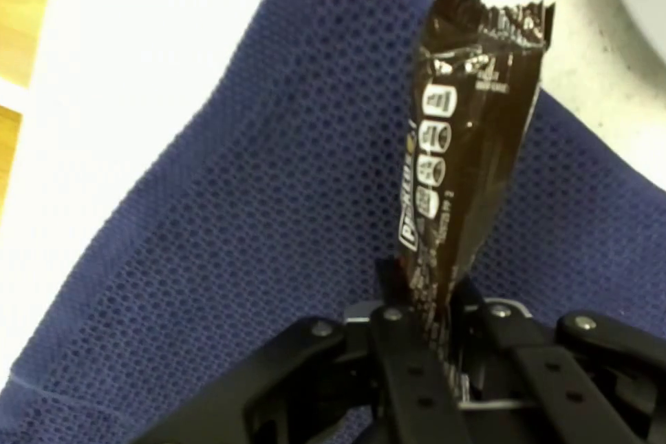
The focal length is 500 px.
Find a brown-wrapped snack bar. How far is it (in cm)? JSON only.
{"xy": [483, 43], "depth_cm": 10.7}
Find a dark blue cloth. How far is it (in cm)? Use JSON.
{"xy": [238, 244], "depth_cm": 20.5}
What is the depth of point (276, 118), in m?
0.18
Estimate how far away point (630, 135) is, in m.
0.20
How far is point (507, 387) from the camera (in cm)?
10.6
